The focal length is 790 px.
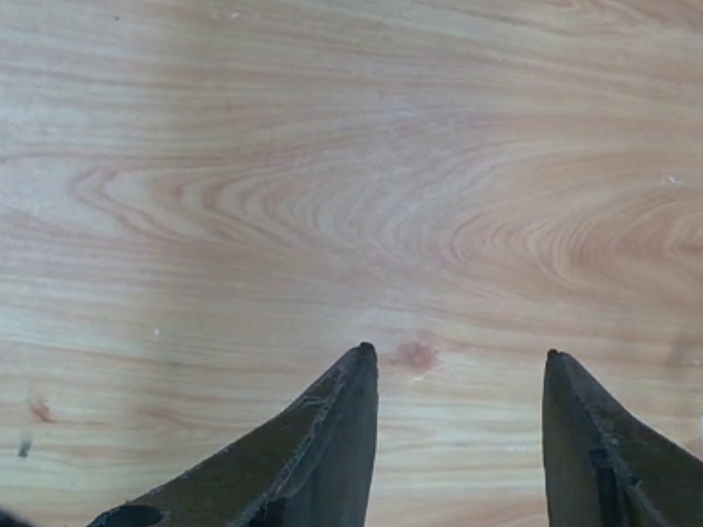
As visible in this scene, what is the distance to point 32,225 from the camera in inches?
10.24

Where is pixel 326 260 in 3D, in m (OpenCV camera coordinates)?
(-0.008, -0.001, 0.285)

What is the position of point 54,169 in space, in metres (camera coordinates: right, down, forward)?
(-0.089, -0.029, 0.256)

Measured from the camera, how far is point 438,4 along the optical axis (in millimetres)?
263

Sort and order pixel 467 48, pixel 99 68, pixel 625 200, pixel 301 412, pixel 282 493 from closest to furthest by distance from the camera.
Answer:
pixel 282 493
pixel 301 412
pixel 99 68
pixel 467 48
pixel 625 200

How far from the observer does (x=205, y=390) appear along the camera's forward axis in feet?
0.96

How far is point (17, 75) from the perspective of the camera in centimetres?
24.5

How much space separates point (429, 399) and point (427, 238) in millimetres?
68

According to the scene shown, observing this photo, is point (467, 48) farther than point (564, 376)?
Yes

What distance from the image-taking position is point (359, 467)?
0.12 metres

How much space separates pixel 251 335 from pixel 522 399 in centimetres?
11.7

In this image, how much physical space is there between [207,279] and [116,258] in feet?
0.10

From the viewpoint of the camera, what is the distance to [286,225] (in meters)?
0.28

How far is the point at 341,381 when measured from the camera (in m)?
0.12

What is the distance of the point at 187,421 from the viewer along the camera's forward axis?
29.4 centimetres

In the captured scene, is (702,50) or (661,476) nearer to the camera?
(661,476)

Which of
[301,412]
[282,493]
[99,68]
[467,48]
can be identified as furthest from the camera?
[467,48]

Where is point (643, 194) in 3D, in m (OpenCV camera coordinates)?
(0.117, -0.028, 0.306)

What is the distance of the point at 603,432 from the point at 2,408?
0.23m

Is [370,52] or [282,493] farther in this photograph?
[370,52]

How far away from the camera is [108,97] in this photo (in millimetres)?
252

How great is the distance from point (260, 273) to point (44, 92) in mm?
87

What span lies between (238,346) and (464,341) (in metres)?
0.09
